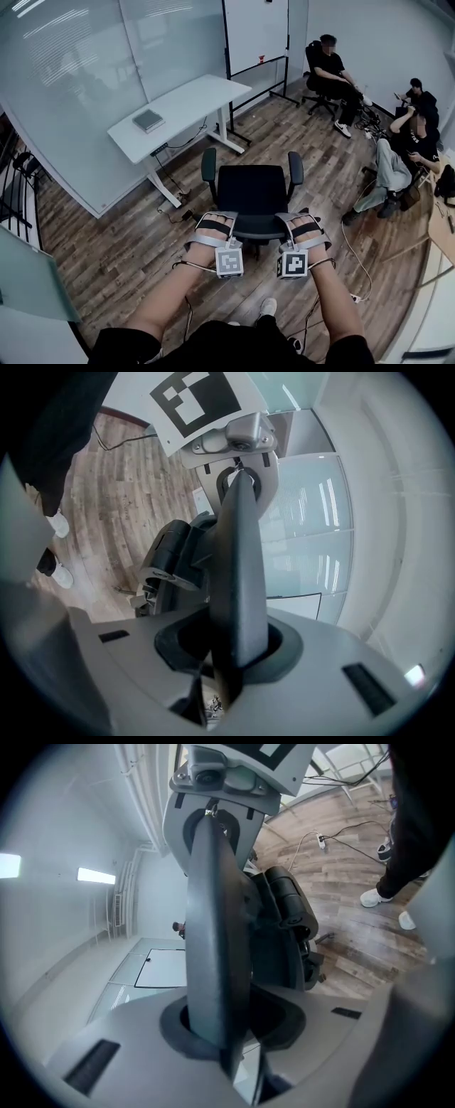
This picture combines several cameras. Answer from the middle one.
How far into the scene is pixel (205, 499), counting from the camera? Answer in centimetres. approximately 154.5 cm
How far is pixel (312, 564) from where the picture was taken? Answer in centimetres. approximately 134.9 cm
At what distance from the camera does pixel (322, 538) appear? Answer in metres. approximately 1.208 m
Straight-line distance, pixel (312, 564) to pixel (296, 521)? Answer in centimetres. approximately 67.5 cm
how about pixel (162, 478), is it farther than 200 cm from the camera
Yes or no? no
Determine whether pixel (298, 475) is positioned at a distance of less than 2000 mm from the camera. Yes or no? yes
